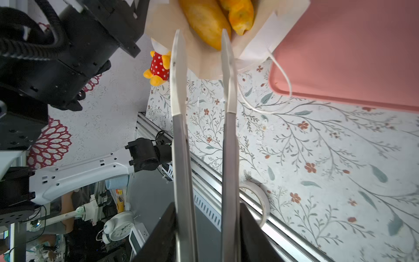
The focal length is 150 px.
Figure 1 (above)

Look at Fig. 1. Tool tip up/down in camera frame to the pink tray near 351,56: up
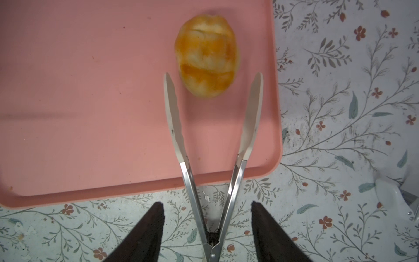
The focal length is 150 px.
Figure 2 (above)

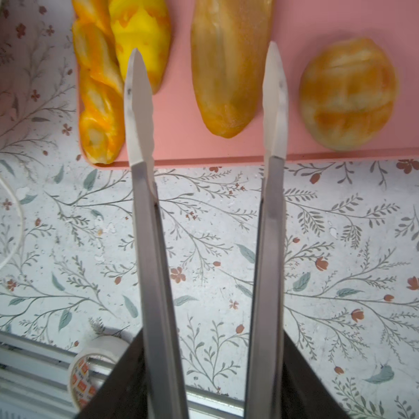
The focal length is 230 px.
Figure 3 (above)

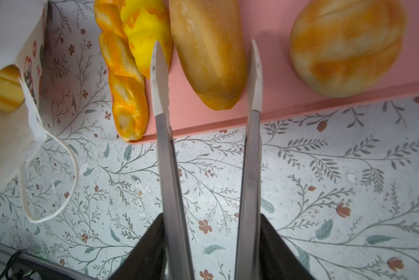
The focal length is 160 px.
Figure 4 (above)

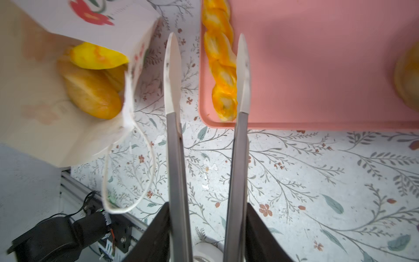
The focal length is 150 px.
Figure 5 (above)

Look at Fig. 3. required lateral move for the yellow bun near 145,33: left
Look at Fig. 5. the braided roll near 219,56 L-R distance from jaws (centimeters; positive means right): +2.0
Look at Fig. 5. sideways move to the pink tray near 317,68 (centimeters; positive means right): +14.5
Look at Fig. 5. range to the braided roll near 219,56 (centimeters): 22.7
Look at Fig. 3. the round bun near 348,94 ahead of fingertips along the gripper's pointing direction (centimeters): 13.1
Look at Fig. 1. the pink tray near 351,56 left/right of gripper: right
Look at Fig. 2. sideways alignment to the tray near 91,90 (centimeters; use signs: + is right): -14.9
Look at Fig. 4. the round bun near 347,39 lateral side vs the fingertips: right
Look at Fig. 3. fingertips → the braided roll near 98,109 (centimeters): 23.9
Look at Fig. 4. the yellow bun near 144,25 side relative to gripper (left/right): left
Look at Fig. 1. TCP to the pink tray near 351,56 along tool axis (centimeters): 19.1
